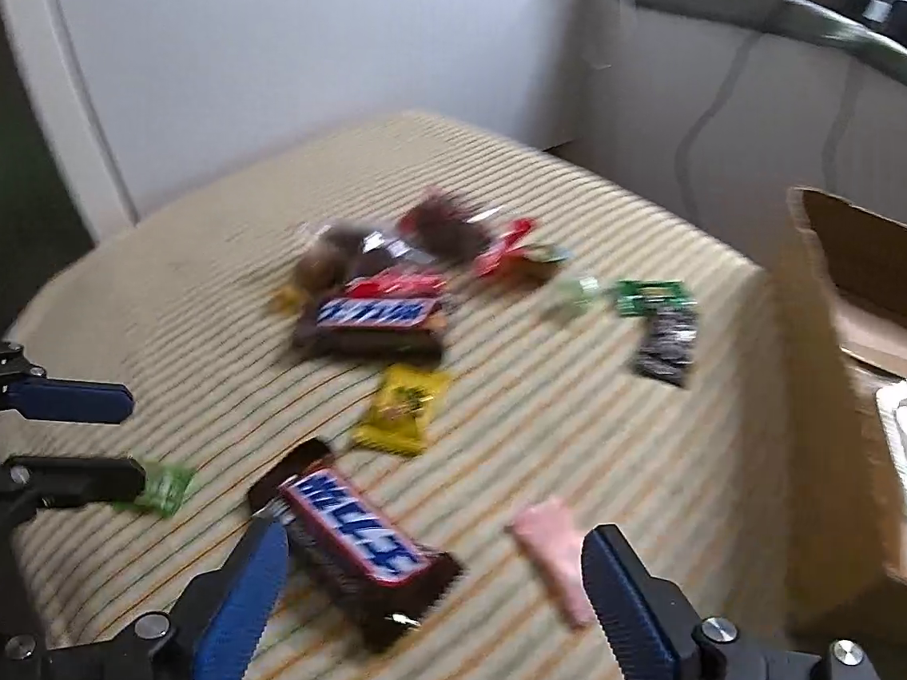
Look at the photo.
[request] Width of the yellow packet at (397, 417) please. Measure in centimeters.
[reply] 2.5cm
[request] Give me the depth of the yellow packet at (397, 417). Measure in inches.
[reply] 8.0in
